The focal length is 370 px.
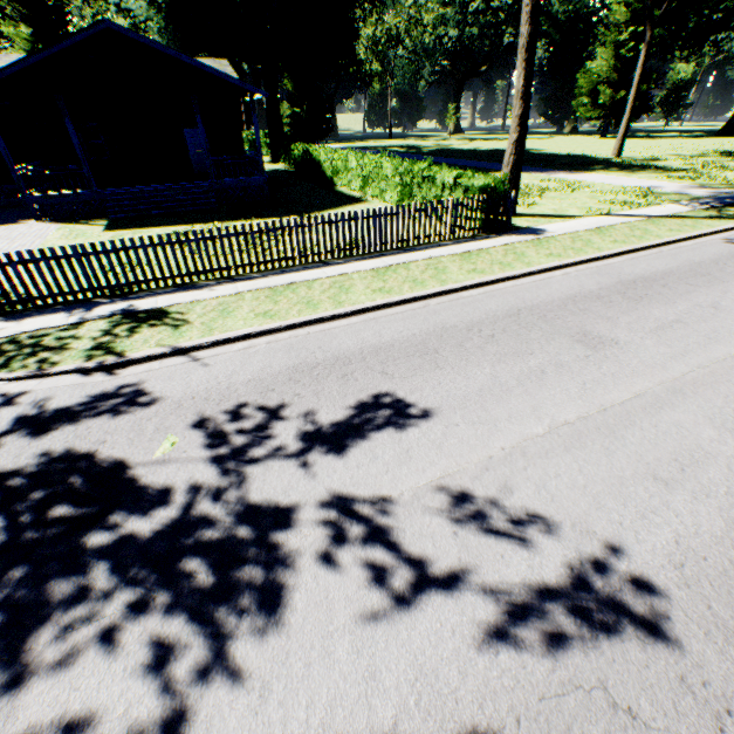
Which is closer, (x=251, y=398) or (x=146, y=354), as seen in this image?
(x=251, y=398)

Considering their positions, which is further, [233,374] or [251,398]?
[233,374]

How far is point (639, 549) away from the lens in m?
3.51

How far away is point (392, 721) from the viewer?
8.40 ft

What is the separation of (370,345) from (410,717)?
5.06m

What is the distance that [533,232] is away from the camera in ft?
41.1

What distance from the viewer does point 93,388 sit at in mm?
5929

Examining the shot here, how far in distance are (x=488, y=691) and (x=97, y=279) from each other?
404 inches

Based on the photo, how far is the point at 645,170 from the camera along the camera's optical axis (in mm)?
25239

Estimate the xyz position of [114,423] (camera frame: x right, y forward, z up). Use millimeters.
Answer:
(-3519, 5219, -779)

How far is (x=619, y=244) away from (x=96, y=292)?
1424 cm

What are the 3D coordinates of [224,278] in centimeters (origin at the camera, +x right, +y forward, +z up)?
(-367, 962, 229)

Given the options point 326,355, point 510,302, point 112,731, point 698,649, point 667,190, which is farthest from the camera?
point 667,190

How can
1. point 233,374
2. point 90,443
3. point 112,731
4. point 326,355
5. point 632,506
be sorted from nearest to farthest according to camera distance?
point 112,731, point 632,506, point 90,443, point 233,374, point 326,355

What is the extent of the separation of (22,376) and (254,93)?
16873mm

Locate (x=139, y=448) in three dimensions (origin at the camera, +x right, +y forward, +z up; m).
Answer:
(-2.90, 4.79, -1.04)

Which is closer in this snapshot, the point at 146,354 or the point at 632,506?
the point at 632,506

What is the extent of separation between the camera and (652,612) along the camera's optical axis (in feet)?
10.1

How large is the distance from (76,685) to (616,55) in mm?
72506

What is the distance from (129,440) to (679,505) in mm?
6455

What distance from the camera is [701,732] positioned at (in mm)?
2475

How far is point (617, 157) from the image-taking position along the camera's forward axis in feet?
106

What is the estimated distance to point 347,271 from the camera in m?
9.84
